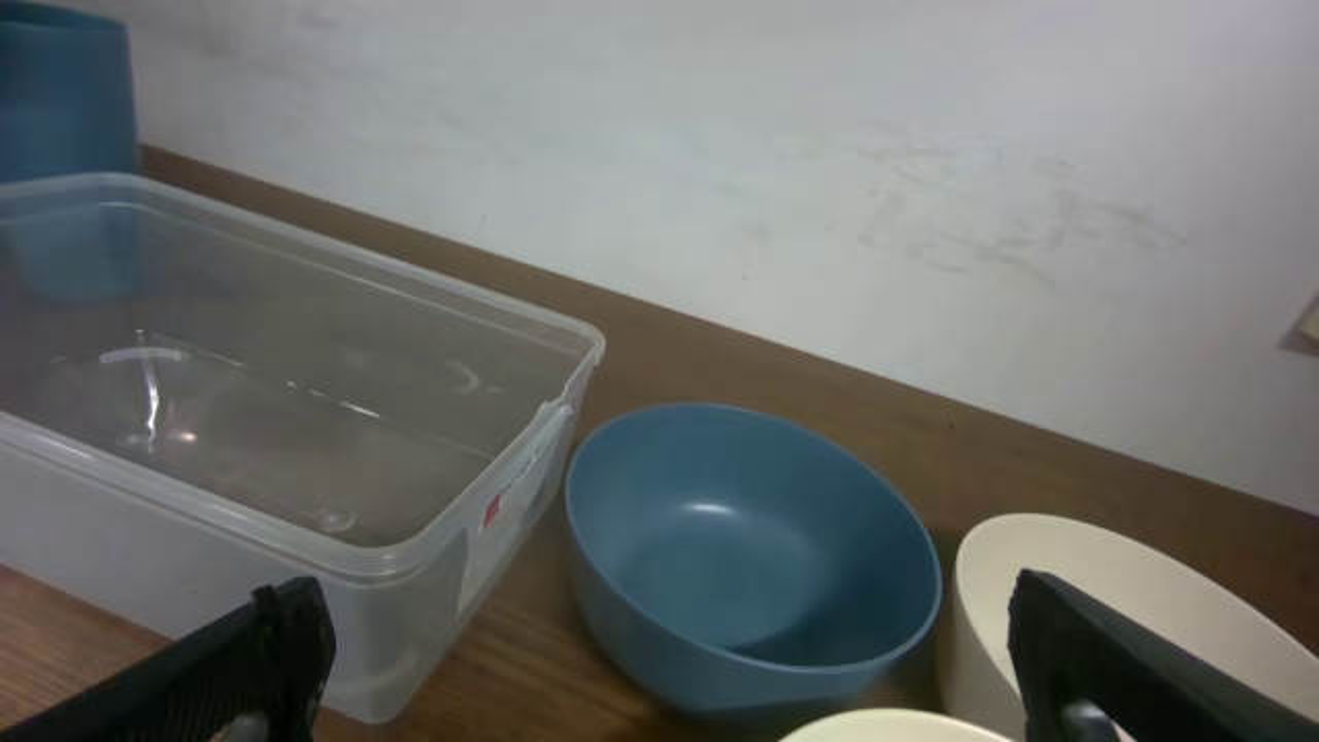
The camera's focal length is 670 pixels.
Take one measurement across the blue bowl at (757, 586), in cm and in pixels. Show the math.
True span ≈ 15.8 cm
Opposite edges: (573, 564), (936, 564)
Apparent span = 936 - 573 = 363 px
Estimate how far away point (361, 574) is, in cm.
19.4
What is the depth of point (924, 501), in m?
0.459
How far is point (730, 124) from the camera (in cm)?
56.7
